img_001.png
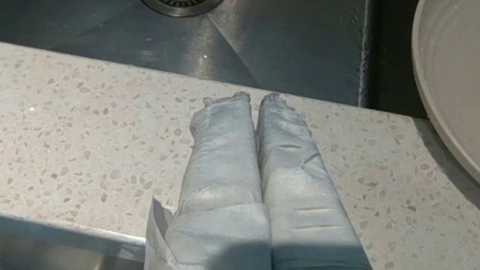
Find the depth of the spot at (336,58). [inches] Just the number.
22.2
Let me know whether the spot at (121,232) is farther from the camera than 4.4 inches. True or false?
True
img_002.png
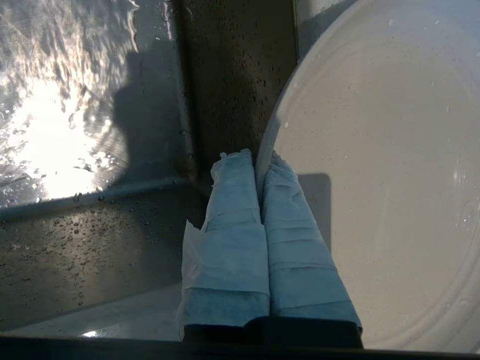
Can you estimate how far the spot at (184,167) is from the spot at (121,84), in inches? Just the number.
4.2
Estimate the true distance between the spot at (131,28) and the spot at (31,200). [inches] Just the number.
8.0
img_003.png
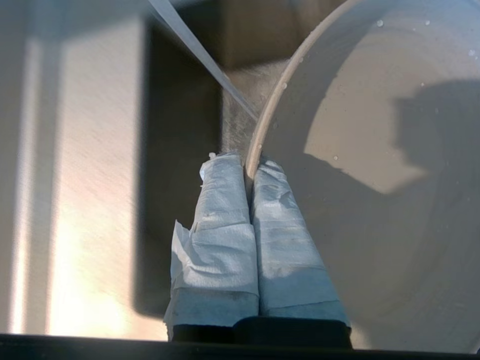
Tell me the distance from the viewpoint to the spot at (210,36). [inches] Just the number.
19.9
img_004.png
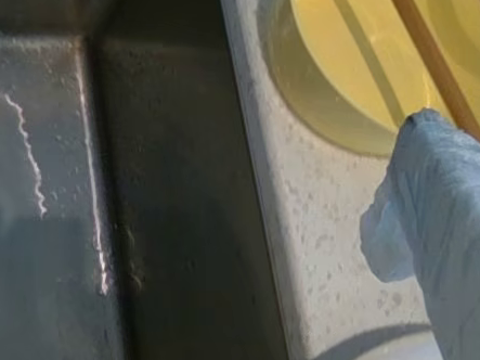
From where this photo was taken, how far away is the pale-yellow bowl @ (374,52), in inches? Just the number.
14.1
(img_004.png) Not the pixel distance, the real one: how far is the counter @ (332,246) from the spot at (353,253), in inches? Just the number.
0.4
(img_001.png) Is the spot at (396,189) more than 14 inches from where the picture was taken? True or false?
False
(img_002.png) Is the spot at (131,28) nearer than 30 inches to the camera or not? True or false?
True
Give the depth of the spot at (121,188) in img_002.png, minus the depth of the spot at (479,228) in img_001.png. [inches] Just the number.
3.4
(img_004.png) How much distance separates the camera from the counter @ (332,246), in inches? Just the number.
12.9
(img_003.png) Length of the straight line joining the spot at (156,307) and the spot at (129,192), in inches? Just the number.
6.1
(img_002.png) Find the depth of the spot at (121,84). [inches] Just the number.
13.0
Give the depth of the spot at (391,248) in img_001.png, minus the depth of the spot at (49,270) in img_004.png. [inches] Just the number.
-10.1
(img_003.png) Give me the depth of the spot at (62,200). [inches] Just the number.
17.7
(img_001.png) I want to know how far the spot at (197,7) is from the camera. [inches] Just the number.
23.3
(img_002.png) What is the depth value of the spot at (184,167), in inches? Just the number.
13.8
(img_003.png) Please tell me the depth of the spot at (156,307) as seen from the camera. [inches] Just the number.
16.2
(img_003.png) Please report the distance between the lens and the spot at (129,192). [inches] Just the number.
16.2
